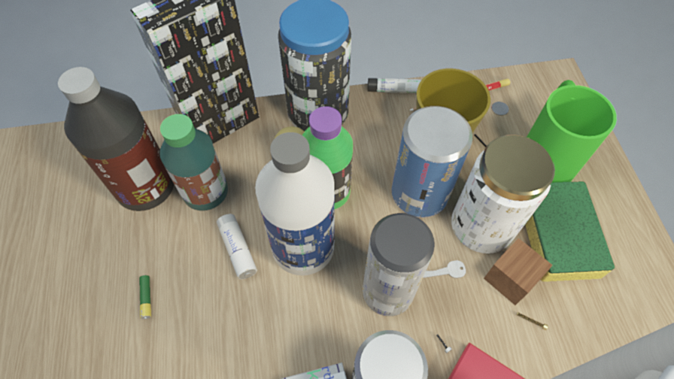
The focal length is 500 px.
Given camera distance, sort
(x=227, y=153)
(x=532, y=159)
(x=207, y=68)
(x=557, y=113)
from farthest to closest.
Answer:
(x=227, y=153), (x=557, y=113), (x=207, y=68), (x=532, y=159)

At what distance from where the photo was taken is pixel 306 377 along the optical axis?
458mm

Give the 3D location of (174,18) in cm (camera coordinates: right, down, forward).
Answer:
(-14.8, -15.5, 45.7)

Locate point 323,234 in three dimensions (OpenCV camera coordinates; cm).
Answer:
(-1.2, 4.2, 46.8)

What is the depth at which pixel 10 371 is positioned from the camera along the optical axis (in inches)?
19.10

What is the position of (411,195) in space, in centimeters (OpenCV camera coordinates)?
(7.9, 0.7, 53.1)

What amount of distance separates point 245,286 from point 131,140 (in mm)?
185

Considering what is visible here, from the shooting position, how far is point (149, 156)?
1.689 ft

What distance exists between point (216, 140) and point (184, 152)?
5.16 inches

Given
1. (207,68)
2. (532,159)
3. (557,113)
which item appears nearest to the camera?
(532,159)

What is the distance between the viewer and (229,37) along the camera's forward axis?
510mm

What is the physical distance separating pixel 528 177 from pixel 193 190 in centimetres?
33.2

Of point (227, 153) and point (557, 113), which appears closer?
point (557, 113)

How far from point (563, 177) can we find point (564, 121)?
2.60 inches

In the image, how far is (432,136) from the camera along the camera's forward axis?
47.5 centimetres

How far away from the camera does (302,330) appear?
1.658 feet

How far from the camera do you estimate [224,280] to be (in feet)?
1.742

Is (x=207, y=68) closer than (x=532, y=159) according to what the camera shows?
No

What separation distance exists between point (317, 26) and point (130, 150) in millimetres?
220

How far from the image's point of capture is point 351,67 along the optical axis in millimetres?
1919

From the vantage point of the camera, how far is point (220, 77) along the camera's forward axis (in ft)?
1.777

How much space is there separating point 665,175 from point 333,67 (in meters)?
1.601
